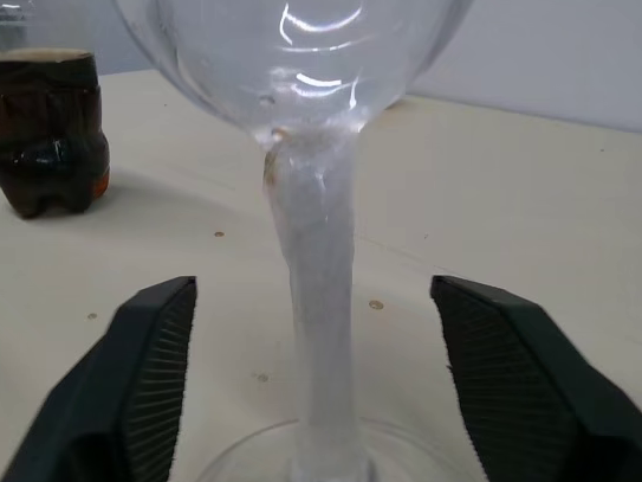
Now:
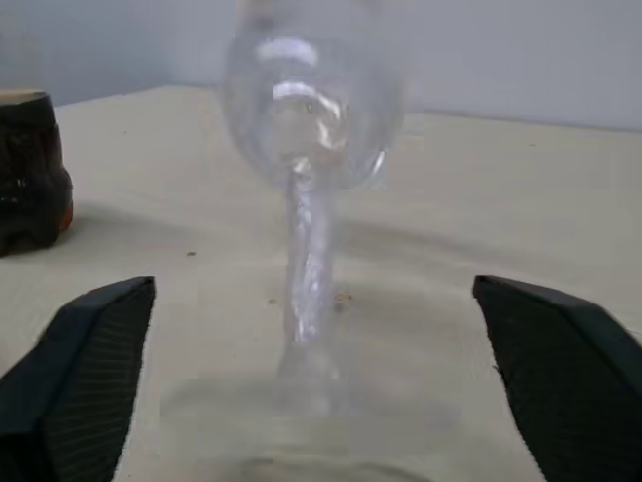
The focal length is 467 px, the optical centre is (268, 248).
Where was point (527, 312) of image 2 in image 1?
on the gripper
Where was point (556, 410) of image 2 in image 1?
on the gripper
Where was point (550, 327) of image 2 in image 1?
on the gripper
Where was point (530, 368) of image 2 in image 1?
on the gripper
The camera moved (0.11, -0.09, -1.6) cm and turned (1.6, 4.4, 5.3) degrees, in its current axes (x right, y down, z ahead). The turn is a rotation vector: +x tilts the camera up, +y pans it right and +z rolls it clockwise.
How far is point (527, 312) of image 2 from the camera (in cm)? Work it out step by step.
Match in image 1: it moves with the camera, so can't triangulate
Depth by eye ≈ 8.2 cm
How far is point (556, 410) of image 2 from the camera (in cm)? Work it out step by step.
Match in image 1: it moves with the camera, so can't triangulate
Depth by eye ≈ 7.4 cm
